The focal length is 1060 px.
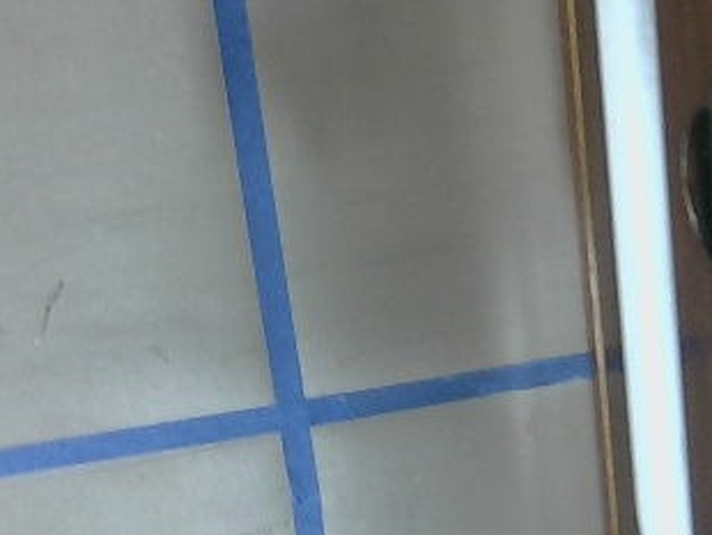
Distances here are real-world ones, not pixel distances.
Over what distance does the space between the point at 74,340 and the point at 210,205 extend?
0.202 ft

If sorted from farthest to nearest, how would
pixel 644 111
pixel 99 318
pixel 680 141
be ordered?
pixel 99 318
pixel 680 141
pixel 644 111

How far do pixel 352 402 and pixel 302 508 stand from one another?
0.136 feet

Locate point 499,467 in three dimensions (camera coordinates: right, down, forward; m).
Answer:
(0.051, 0.071, 0.382)

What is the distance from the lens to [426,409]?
0.373 m

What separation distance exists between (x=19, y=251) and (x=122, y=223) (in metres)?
0.032

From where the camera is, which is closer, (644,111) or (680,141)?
(644,111)

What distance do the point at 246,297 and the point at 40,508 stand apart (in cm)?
9.8

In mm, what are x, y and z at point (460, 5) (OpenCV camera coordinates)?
(34, -85, 339)

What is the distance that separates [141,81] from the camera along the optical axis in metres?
0.334

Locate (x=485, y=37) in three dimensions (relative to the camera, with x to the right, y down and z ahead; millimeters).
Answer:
(42, -75, 343)

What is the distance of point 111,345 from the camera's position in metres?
0.355

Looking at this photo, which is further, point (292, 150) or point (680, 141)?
point (292, 150)

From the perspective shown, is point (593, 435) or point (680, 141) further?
point (593, 435)

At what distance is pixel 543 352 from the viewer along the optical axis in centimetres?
37.3

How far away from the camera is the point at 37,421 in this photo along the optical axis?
35.8 centimetres

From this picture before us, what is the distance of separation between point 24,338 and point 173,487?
0.070 meters

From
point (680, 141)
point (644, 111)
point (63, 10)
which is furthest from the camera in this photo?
point (63, 10)

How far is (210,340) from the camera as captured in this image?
0.358 meters

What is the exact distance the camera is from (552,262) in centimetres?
36.5

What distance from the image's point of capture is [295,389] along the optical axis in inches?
14.39

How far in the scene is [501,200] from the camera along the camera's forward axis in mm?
357

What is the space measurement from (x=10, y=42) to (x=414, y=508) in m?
0.205
